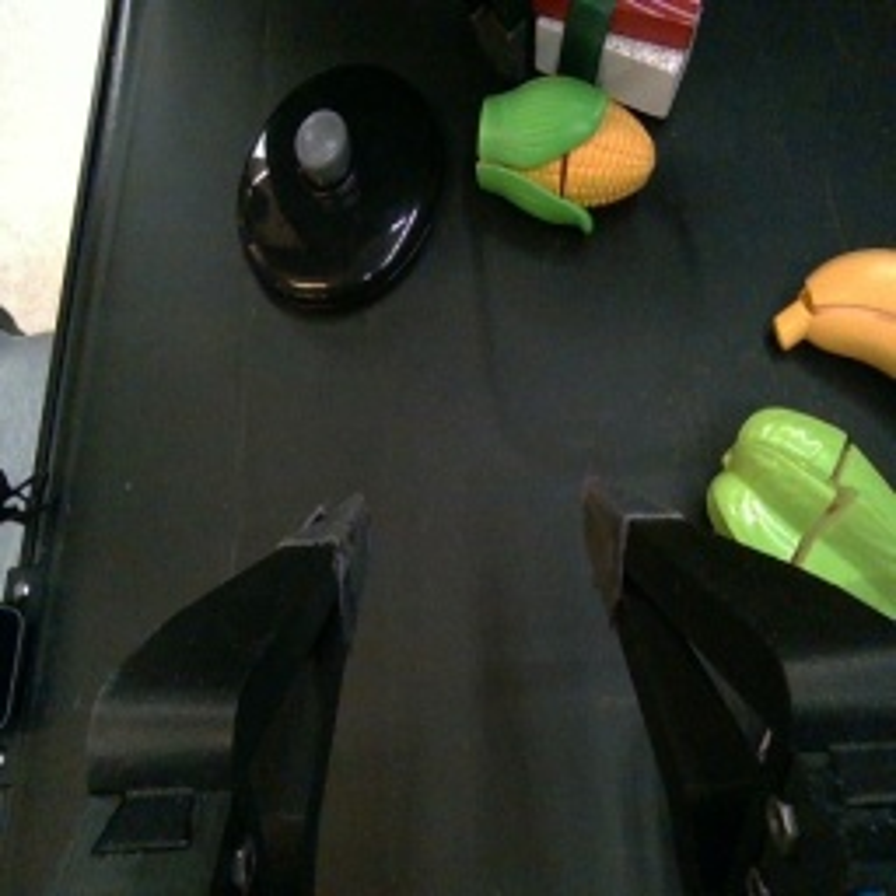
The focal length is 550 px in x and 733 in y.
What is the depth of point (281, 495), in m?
0.258
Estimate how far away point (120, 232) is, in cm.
31.8
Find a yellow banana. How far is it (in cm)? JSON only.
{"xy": [848, 306], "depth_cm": 21.6}
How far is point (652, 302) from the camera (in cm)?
25.4
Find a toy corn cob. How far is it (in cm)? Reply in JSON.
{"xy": [554, 148], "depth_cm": 24.1}
